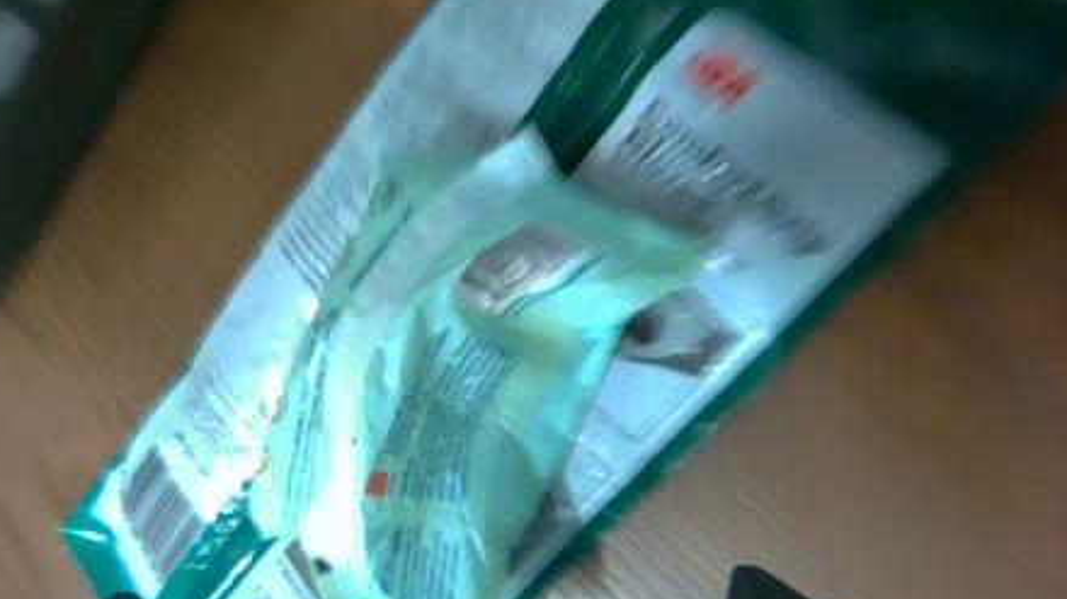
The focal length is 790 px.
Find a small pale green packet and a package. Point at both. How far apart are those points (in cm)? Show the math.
Small pale green packet: pixel (457, 350), depth ≈ 17.0 cm
Package: pixel (774, 78), depth ≈ 17.4 cm
Difference across the image ≈ 9.3 cm
Depth difference = 17.4 - 17.0 = 0.4 cm
Total distance = √(difference across the image² + depth difference²) = √(9.3² + 0.4²) = 9.3 cm
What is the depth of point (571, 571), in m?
0.20
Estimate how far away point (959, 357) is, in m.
0.16
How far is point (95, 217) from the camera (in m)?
0.30
